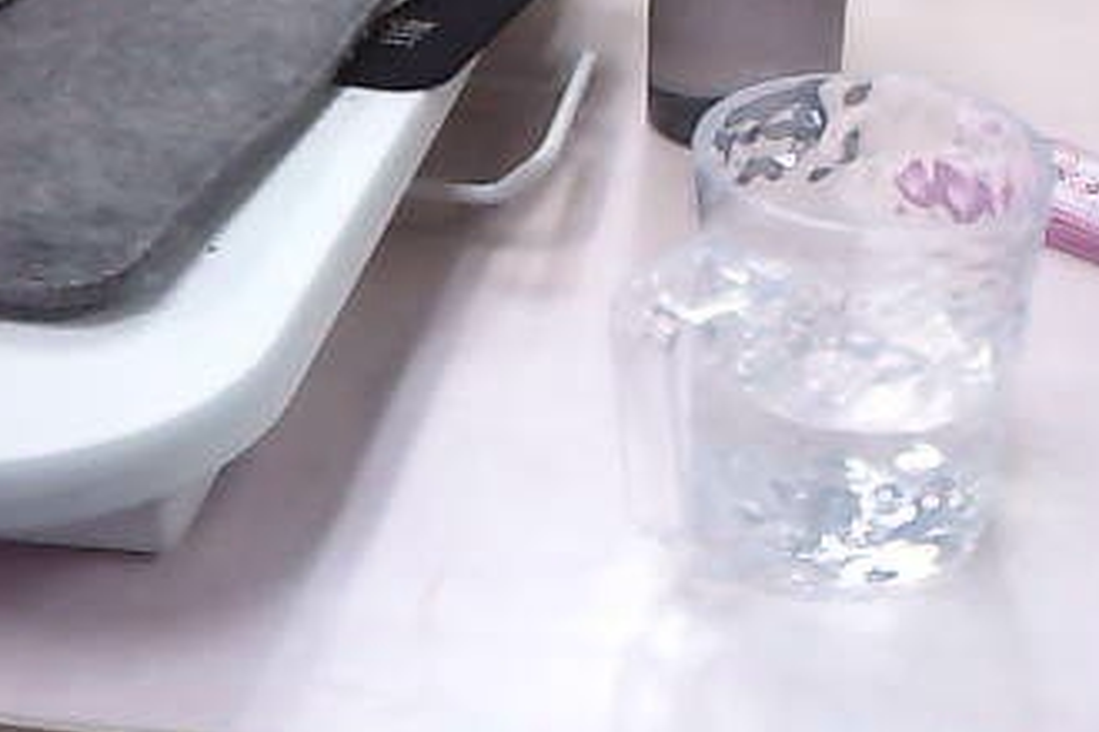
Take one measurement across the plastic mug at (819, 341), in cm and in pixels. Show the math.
Physical span ≈ 12.4 cm
Edge pixels: (776, 591), (865, 77)
Span in pixels = √((865 - 776)² + (591 - 77)²) = 522 px
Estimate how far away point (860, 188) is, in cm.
37.1
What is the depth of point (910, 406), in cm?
33.1
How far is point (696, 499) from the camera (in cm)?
35.4
